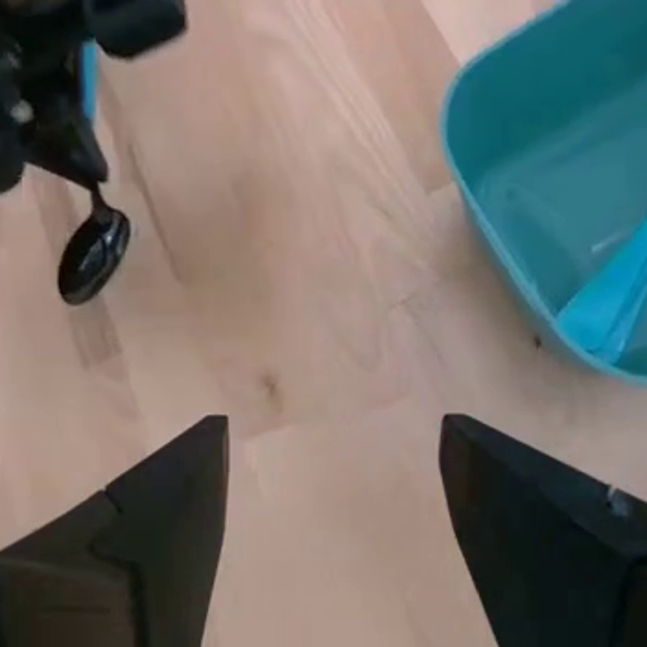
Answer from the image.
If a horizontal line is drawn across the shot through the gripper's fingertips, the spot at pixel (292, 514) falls below it.
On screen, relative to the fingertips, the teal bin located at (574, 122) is higher.
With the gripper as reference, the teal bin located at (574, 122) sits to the right.
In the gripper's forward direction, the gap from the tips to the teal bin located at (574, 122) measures 0.210 metres.
